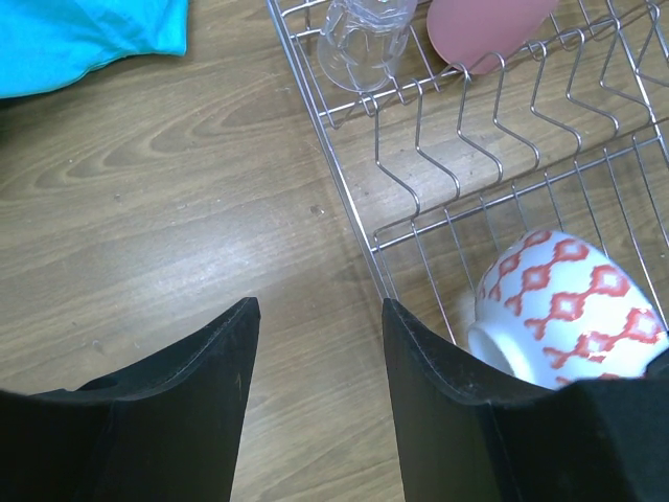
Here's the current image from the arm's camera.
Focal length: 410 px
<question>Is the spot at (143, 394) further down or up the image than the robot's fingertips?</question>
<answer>The spot at (143, 394) is further down in the image.</answer>
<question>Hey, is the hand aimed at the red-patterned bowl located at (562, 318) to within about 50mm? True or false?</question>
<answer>false</answer>
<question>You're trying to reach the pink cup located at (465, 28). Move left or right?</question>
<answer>Looks like right.</answer>
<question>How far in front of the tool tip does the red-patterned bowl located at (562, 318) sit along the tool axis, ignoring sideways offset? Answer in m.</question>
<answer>0.019m in the pointing direction.</answer>
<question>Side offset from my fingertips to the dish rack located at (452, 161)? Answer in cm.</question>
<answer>Estimate: 10.4cm to the right.</answer>
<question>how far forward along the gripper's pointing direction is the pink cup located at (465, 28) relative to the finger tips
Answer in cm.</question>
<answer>The pink cup located at (465, 28): 22.0cm.</answer>
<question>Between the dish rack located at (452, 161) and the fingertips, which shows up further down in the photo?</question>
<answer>In the photo, the fingertips appear further down.</answer>
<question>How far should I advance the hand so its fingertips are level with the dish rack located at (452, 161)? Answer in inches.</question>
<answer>Roughly 8.0in.</answer>
